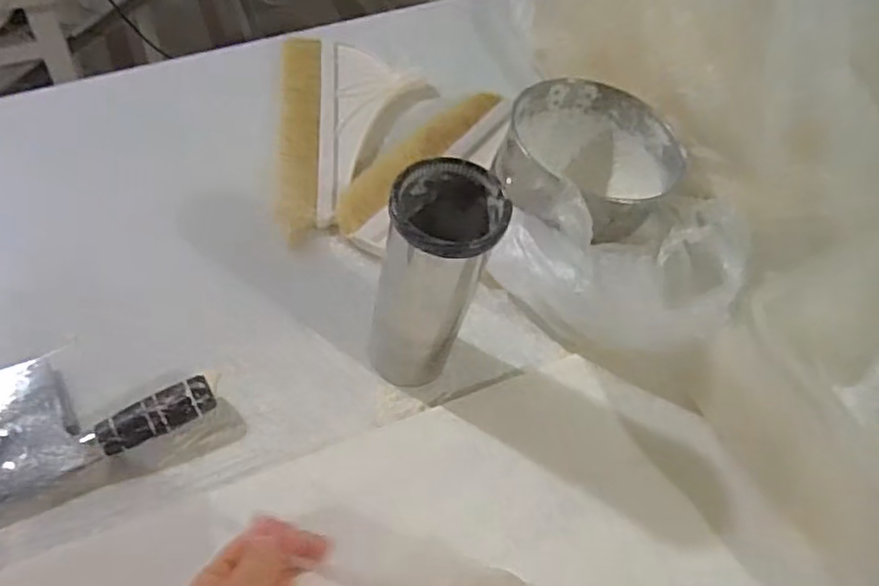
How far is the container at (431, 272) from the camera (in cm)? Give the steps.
Edges: (473, 162), (377, 373)
True size: about 17.1 cm
Size in pixels = sqrt((473 - 377)^2 + (373 - 162)^2) = 232 px
Focal length: about 660 px
Depth = focal length * true size / size in pixels = 660 * 17.1 / 232 = 48.6 cm
